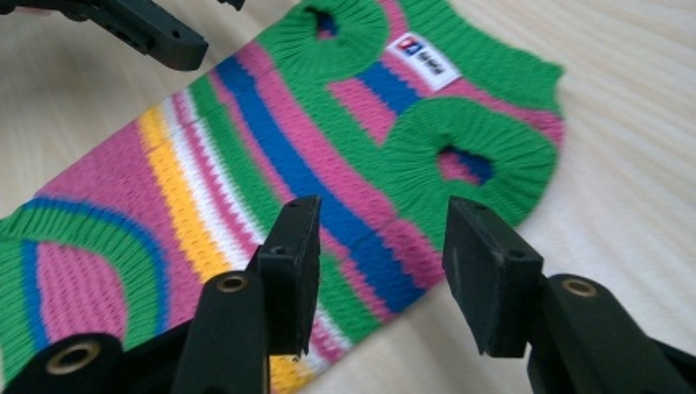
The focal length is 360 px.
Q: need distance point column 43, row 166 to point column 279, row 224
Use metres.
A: Taking depth into account, point column 43, row 166 and point column 279, row 224 are 0.210 metres apart.
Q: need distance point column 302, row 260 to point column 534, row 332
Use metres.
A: Taking depth into account, point column 302, row 260 and point column 534, row 332 are 0.048 metres apart.
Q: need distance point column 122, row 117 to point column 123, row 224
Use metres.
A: Taking depth into account, point column 122, row 117 and point column 123, row 224 are 0.077 metres apart.
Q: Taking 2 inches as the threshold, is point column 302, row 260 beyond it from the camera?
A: yes
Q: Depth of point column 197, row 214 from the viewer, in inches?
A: The range from the camera to point column 197, row 214 is 6.6 inches.
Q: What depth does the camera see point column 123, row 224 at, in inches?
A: In this image, the depth of point column 123, row 224 is roughly 6.8 inches.
